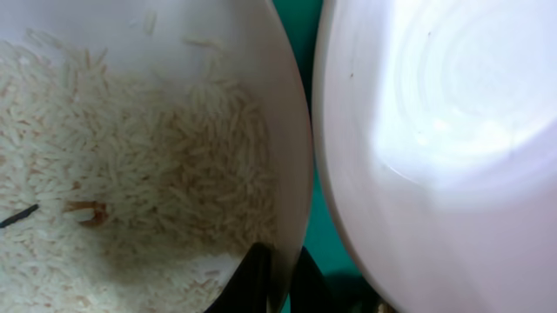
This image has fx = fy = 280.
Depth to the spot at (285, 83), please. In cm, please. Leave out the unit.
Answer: 7.7
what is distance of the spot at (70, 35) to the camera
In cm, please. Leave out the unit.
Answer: 7.1
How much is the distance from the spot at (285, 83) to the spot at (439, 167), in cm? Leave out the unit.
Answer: 6.2
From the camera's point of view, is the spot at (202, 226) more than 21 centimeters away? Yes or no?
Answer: no
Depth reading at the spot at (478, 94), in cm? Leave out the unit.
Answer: 8.6
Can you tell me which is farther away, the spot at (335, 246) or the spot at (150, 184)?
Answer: spot at (335, 246)
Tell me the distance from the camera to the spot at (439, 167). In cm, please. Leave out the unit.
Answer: 9.6
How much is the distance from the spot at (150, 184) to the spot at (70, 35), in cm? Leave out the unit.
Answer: 4.4
